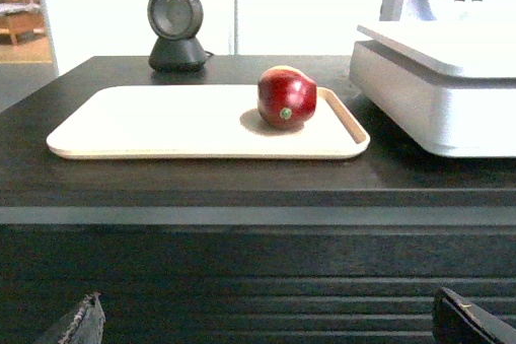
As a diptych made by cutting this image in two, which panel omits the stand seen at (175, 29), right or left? Right
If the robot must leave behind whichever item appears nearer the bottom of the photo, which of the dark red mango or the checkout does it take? The dark red mango
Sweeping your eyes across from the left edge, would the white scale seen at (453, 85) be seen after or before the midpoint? After
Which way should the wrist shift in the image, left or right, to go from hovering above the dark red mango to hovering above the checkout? Left
